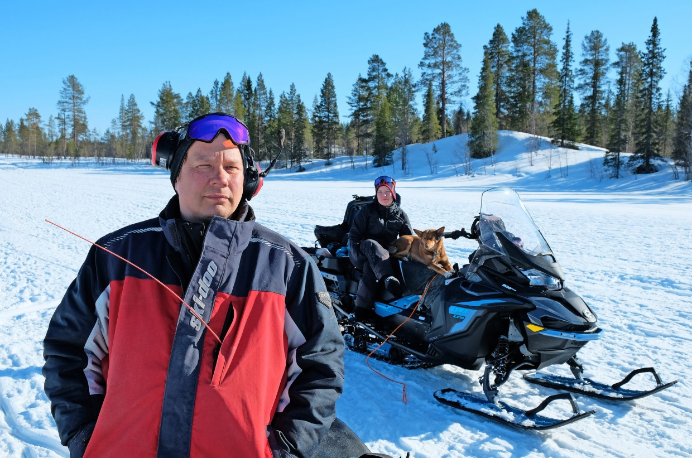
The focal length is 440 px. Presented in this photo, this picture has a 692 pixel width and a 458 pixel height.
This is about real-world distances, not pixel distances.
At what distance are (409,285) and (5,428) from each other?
3270 mm

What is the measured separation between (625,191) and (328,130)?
3524 centimetres

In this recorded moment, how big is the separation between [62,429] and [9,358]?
3.12 metres

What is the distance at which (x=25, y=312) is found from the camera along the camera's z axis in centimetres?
486

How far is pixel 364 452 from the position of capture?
174 centimetres

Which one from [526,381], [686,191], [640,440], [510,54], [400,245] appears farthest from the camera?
[510,54]

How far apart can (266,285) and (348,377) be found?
2.63 m

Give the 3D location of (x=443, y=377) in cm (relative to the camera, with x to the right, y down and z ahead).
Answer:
(85, 130, 386)

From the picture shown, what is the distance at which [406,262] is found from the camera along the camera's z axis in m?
4.40

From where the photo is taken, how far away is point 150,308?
1.41 m

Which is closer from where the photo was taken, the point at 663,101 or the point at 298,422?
the point at 298,422

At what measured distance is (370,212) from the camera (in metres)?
4.99

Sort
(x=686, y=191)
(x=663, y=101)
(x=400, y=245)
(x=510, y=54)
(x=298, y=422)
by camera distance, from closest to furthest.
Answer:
(x=298, y=422)
(x=400, y=245)
(x=686, y=191)
(x=663, y=101)
(x=510, y=54)

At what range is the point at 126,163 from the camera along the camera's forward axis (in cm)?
5741

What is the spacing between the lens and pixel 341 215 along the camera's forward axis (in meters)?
11.8

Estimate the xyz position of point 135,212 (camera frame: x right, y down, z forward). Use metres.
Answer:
(-5.91, -0.47, 12.40)

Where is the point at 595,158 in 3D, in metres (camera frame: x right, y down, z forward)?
(17.32, -4.89, 30.62)

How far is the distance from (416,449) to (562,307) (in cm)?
134

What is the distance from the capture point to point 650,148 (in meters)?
26.5

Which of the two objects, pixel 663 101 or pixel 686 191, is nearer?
pixel 686 191

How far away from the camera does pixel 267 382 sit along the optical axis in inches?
56.9

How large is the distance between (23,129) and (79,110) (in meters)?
26.4

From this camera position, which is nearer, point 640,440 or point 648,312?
point 640,440
